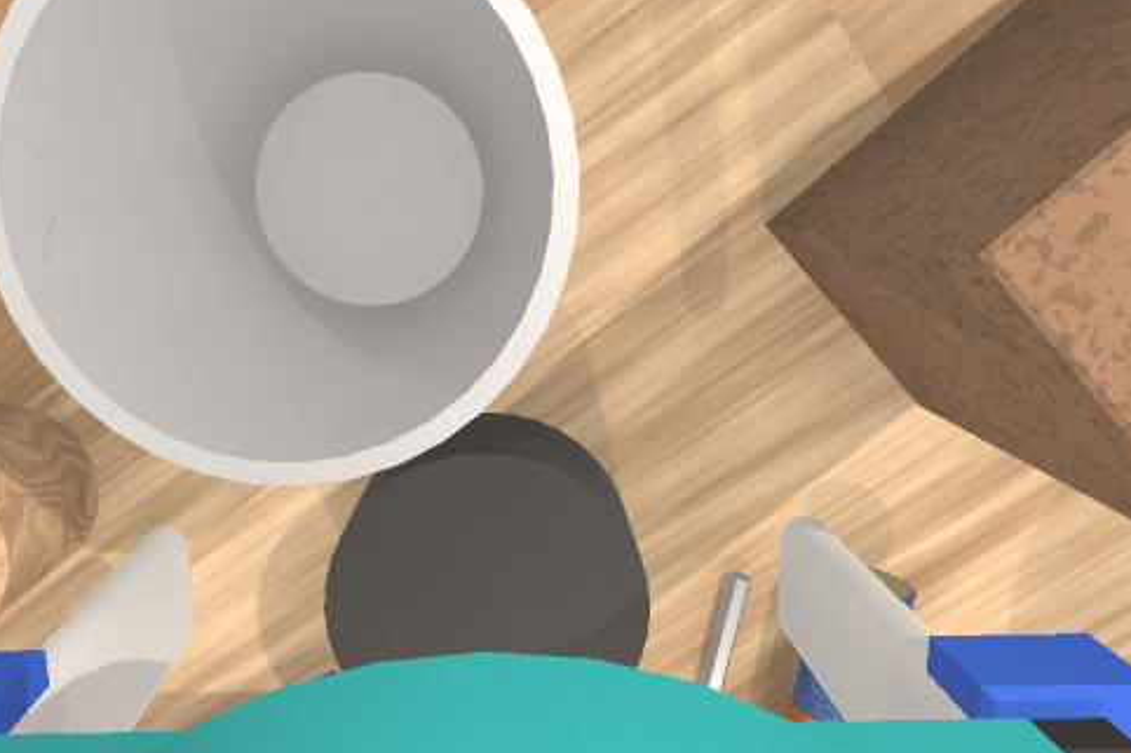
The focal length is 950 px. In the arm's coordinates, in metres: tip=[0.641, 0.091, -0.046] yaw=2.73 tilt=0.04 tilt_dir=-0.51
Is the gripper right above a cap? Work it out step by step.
Cap: at (489, 554)
Spot straight below the gripper: (487, 547)
Error right in the image ~ -0.001 m
Error up in the image ~ -0.001 m
Image right, in the arm's axes = (cos(yaw), sin(yaw)) = (cos(2.73), sin(2.73)) = (-0.916, 0.400)
Image up, in the arm's axes = (-sin(yaw), cos(yaw)) = (-0.400, -0.916)
Move = error right * image right + error up * image up = -0.001 * (-0.916, 0.400) + (-0.001) * (-0.400, -0.916) = (0.001, 0.001) m
Goal = tip + move = (0.641, 0.091) + (0.001, 0.001) = (0.642, 0.092) m
Length of the move = sqrt(0.001**2 + 0.001**2) = 0.001 m
Lined up (within 0.02 m)? 0.001 < 0.02, so yes
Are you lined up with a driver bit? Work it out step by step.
Driver bit: at (726, 629)
Spot straight below the gripper: (487, 547)
Error right in the image ~ 0.048 m
Error up in the image ~ -0.029 m
Image right, in the arm's axes = (cos(yaw), sin(yaw)) = (cos(2.73), sin(2.73)) = (-0.916, 0.400)
Image up, in the arm's axes = (-sin(yaw), cos(yaw)) = (-0.400, -0.916)
Move = error right * image right + error up * image up = 0.048 * (-0.916, 0.400) + (-0.029) * (-0.400, -0.916) = (-0.032, 0.046) m
Goal = tip + move = (0.641, 0.091) + (-0.032, 0.046) = (0.609, 0.137) m
Length of the move = sqrt((-0.032)**2 + 0.046**2) = 0.056 m
Lined up (within 0.02 m)? 0.056 >= 0.02, so no
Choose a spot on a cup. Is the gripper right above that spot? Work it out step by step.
Cup: at (275, 172)
Spot straight below the gripper: (487, 547)
Error right in the image ~ -0.041 m
Error up in the image ~ 0.066 m
Image right, in the arm's axes = (cos(yaw), sin(yaw)) = (cos(2.73), sin(2.73)) = (-0.916, 0.400)
Image up, in the arm's axes = (-sin(yaw), cos(yaw)) = (-0.400, -0.916)
Move = error right * image right + error up * image up = -0.041 * (-0.916, 0.400) + 0.066 * (-0.400, -0.916) = (0.011, -0.077) m
Goal = tip + move = (0.641, 0.091) + (0.011, -0.077) = (0.652, 0.014) m
Length of the move = sqrt(0.011**2 + (-0.077)**2) = 0.078 m
Lined up (within 0.02 m)? 0.078 >= 0.02, so no
